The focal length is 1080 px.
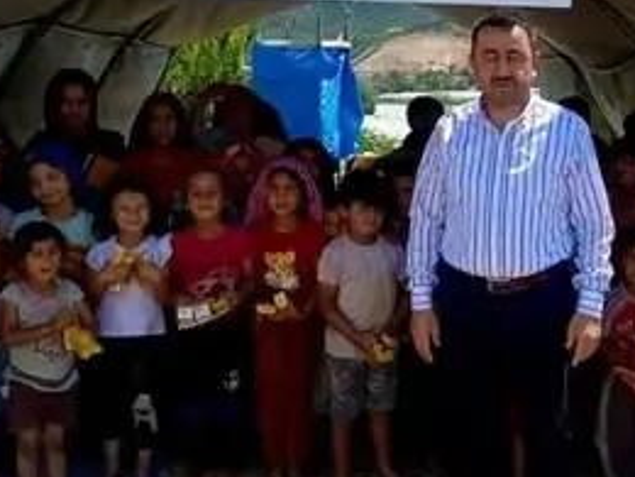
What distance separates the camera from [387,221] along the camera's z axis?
4719 millimetres

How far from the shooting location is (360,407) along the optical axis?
15.2 ft

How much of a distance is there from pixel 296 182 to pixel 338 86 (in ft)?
36.8

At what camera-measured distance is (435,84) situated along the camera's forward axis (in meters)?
54.0

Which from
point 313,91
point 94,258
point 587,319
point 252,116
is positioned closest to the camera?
point 587,319

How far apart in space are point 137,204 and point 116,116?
601 centimetres

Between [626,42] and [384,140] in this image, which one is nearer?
[626,42]

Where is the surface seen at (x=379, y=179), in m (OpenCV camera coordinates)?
(0.27, -0.25, 4.64)

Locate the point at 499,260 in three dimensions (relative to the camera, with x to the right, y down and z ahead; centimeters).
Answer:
(61, 7, 356)

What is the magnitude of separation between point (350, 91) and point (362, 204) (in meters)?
12.1

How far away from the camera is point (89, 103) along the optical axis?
6.20m

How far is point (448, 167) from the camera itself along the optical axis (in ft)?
12.0

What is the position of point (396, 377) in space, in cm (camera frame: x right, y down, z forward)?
(35, 60, 476)

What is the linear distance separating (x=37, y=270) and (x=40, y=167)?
0.52m

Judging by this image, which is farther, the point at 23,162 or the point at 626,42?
the point at 626,42

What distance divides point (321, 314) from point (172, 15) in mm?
5507

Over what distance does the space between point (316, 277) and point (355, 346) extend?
1.08 ft

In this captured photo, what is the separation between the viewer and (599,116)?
1102 cm

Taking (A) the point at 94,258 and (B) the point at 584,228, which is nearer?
(B) the point at 584,228

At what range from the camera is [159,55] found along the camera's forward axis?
1058 centimetres

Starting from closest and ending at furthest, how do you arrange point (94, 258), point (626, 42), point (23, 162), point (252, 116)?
1. point (94, 258)
2. point (23, 162)
3. point (252, 116)
4. point (626, 42)

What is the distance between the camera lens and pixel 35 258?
173 inches

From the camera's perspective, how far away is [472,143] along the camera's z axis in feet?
11.8
